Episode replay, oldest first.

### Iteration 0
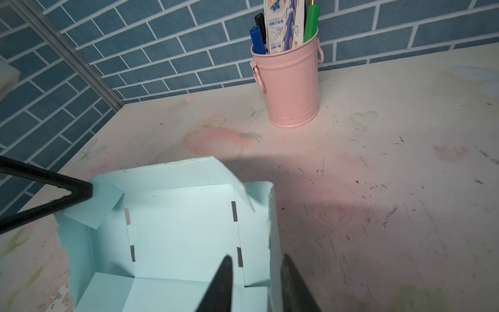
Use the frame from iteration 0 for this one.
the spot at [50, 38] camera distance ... 50.2 centimeters
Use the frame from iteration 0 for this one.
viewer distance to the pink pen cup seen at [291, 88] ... 25.8 centimeters

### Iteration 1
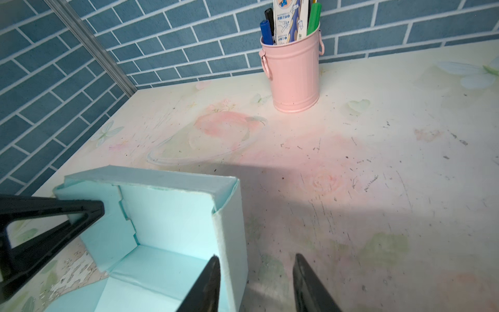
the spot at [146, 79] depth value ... 65.5 centimeters
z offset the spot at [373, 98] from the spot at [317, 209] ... 8.8 centimeters
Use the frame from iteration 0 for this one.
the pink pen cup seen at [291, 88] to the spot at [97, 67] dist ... 67.0 centimeters
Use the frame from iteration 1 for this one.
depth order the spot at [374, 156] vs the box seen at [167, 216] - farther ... the spot at [374, 156]
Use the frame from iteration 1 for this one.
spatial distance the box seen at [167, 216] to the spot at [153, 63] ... 59.3 centimeters
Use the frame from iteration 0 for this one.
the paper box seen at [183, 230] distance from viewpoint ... 19.3 centimeters
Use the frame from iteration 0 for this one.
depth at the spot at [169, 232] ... 19.8 centimeters
